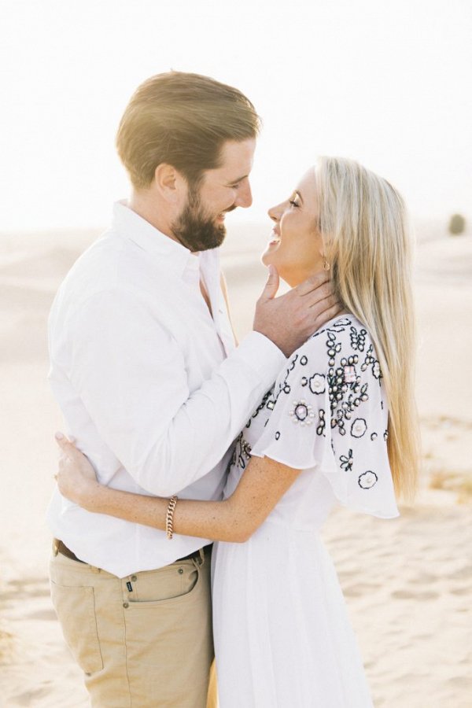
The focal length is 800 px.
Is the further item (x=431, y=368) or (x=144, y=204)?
(x=431, y=368)

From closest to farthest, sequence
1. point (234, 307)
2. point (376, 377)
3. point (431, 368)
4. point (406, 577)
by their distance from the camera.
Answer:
point (376, 377), point (406, 577), point (431, 368), point (234, 307)

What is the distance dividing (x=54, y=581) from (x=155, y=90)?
1.68 metres

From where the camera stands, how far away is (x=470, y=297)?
2350 cm

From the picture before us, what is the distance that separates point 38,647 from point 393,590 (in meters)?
2.57

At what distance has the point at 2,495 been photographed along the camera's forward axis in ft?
27.3

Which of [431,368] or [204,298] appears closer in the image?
[204,298]

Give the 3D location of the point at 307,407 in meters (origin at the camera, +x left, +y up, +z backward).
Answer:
(-0.21, -0.16, -2.39)

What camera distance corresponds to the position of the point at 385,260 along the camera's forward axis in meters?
2.56

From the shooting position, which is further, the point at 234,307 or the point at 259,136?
the point at 234,307

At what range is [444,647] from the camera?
5102 millimetres

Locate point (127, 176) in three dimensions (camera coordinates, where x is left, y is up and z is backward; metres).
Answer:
(0.37, 0.61, -2.76)

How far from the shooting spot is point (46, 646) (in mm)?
5238

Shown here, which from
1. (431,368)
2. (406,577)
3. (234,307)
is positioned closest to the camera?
(406,577)

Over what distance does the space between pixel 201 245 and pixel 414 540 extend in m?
4.65

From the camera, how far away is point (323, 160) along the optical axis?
2660mm

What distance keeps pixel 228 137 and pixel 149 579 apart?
4.78 feet

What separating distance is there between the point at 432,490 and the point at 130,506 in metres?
5.82

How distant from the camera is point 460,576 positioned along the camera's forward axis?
603 centimetres

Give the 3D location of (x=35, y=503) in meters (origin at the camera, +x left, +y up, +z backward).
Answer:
(2.02, -1.51, -8.05)

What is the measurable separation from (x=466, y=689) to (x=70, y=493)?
3.19 m

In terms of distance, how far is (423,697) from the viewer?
4.60 meters

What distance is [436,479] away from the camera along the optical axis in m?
7.95
